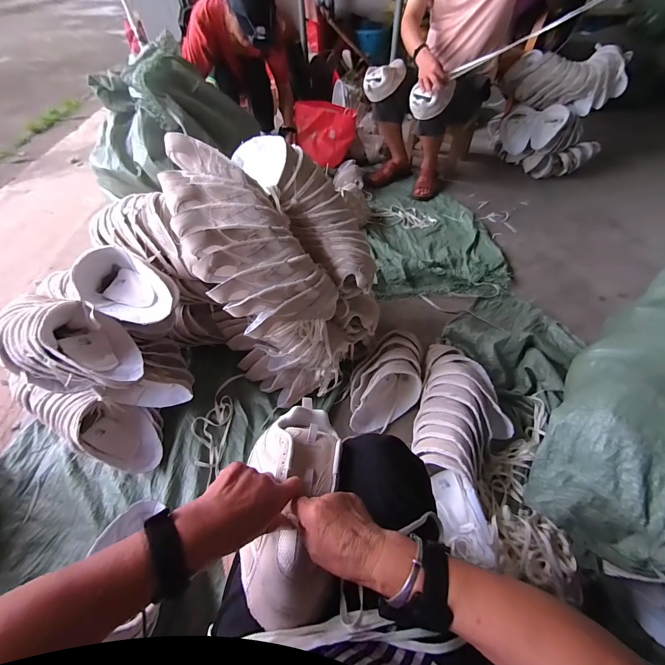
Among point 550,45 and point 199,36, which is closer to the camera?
point 199,36

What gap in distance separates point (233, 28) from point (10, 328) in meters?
1.416

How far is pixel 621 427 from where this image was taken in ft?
1.931

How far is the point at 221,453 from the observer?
0.880m

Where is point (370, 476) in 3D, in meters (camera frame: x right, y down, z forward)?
(0.052, 0.196, 0.443)

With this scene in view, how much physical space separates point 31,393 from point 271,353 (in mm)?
646

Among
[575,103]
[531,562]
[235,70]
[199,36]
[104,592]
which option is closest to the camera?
[104,592]

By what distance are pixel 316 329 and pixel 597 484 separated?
609 millimetres

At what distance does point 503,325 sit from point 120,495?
126.2cm

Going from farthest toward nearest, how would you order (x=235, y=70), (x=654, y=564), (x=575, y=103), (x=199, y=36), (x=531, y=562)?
(x=575, y=103)
(x=235, y=70)
(x=199, y=36)
(x=531, y=562)
(x=654, y=564)

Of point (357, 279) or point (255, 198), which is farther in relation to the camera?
point (357, 279)

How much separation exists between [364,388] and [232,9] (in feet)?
4.985

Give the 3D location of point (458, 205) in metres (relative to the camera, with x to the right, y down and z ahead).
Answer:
(0.634, -0.640, 1.641)

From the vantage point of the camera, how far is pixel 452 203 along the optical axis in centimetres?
164.7

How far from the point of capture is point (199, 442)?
881 mm

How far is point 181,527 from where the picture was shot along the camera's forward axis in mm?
296

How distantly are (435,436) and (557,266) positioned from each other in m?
1.052

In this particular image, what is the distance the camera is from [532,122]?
1717 mm

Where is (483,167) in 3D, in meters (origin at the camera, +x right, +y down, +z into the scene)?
(0.923, -1.007, 1.994)

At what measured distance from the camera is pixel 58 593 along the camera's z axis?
236 mm

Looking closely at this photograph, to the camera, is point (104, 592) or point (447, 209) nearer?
point (104, 592)

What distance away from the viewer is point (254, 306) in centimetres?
67.6

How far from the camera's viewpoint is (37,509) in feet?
2.609
